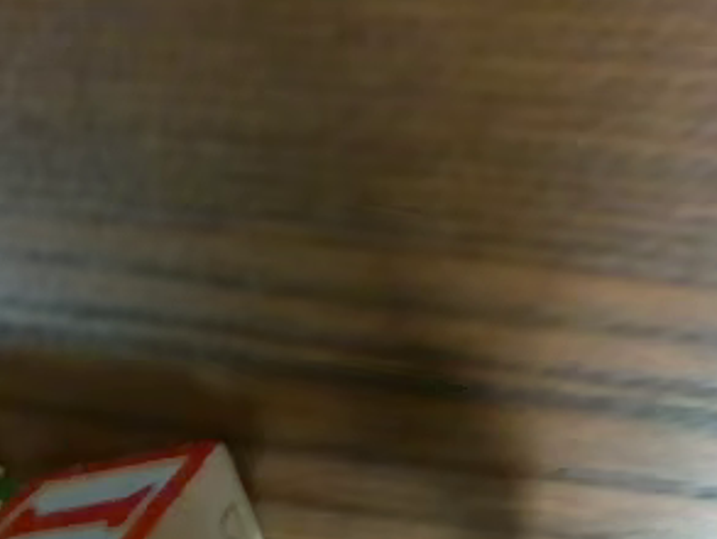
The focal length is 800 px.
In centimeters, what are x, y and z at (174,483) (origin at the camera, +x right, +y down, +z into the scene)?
(-2.3, 2.7, 10.0)

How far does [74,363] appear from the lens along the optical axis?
0.110m

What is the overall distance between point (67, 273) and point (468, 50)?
5.9cm

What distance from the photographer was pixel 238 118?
0.097 meters

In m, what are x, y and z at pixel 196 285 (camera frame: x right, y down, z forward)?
(-0.020, 0.002, 0.104)

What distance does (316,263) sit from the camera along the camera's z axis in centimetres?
9.9

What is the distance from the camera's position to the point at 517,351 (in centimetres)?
9.7

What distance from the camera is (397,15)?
9.0 cm

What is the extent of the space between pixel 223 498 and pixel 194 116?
0.049 metres

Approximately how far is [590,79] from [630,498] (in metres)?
0.052

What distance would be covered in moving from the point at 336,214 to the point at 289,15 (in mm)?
23

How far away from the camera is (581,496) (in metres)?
0.100

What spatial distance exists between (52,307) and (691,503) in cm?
8.8

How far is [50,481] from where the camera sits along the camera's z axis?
111 millimetres

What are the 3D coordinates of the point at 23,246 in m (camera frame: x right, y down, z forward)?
(-0.044, -0.003, 0.107)

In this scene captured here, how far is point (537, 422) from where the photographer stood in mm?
99

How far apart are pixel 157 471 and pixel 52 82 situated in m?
0.050

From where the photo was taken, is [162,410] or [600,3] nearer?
[600,3]

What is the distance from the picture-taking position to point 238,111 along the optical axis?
0.317 feet
